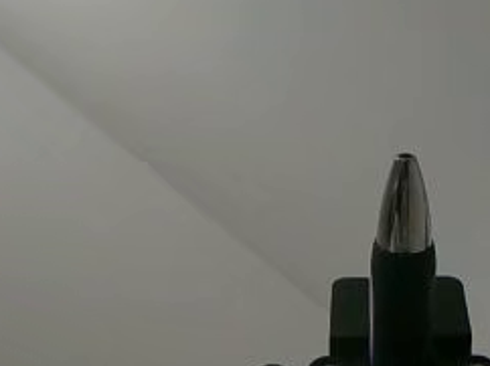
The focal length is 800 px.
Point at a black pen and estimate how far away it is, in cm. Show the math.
Location: (395, 290)
Edges: (369, 298), (432, 298)
Size in pixels = 432 - 369 = 63 px
Actual size ≈ 1.2 cm
Distance from the camera = focal length · actual size / size in pixels = 800 · 1.2 / 63 = 15.2 cm
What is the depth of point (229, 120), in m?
0.739
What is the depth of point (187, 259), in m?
0.879
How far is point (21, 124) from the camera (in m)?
0.881
